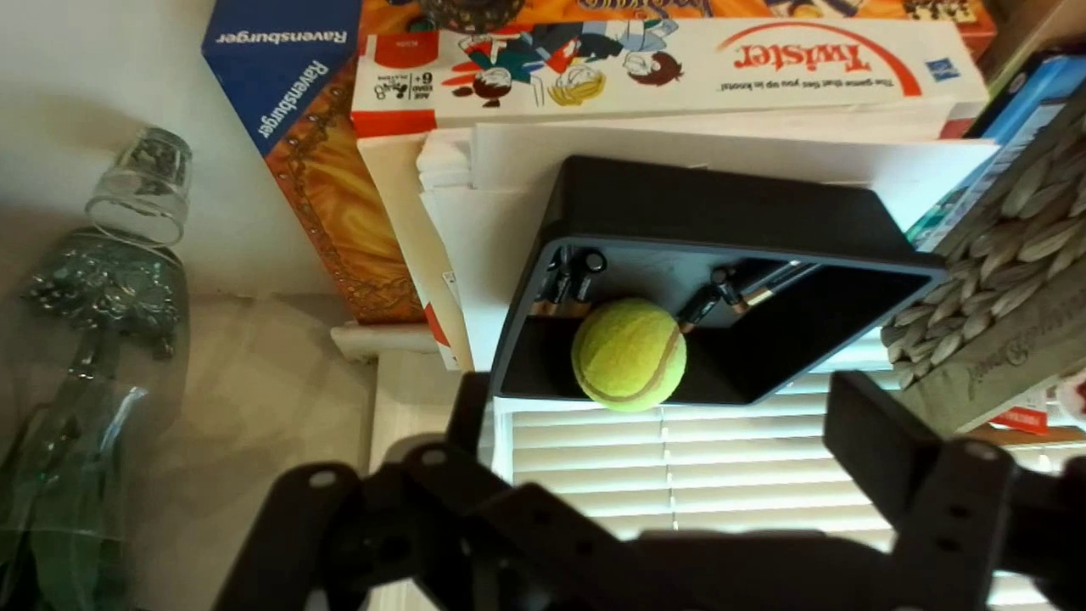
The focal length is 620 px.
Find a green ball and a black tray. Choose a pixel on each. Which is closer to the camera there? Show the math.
Green ball: at (630, 355), depth ≈ 32.4 cm
Black tray: at (720, 204), depth ≈ 24.8 cm
Comparison: 24.8 < 32.4
Answer: black tray
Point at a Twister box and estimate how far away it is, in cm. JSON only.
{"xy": [663, 68], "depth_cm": 26.3}
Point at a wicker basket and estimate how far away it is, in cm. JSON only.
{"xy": [1001, 280], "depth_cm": 37.6}
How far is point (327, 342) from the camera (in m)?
0.548
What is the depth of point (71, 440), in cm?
40.1
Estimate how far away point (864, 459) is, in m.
0.141
